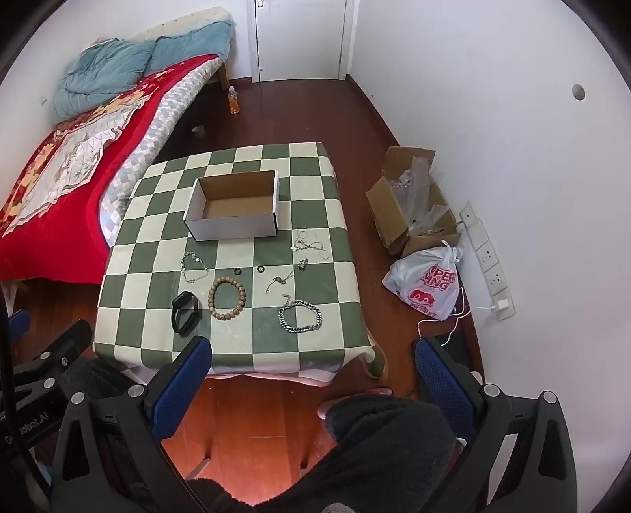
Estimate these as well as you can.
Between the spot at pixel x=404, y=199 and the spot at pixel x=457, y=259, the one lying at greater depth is the spot at pixel x=404, y=199.
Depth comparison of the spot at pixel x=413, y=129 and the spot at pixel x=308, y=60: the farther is the spot at pixel x=308, y=60.
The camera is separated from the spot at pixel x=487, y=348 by 0.692m.
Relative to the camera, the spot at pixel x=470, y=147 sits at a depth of 0.685m.
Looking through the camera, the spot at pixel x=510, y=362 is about 0.561m away.
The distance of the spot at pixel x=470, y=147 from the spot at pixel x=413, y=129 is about 0.482m.
